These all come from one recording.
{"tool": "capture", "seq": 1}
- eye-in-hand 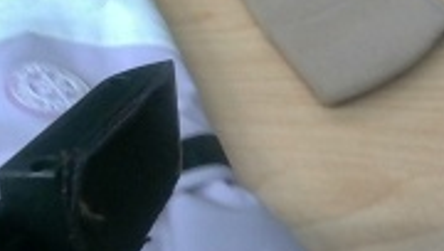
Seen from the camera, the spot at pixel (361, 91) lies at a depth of 0.221 m.
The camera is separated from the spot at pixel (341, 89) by 0.222 m.
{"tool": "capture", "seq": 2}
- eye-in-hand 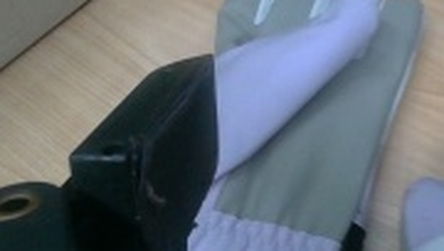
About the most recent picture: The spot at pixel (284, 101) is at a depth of 0.239 m.
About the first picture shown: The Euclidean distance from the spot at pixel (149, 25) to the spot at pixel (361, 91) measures 0.095 m.
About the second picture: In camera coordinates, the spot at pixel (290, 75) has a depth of 0.241 m.
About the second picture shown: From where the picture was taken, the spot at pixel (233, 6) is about 0.297 m away.
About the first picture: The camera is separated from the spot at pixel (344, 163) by 0.216 m.
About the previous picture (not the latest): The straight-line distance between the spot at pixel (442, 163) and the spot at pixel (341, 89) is 0.052 m.
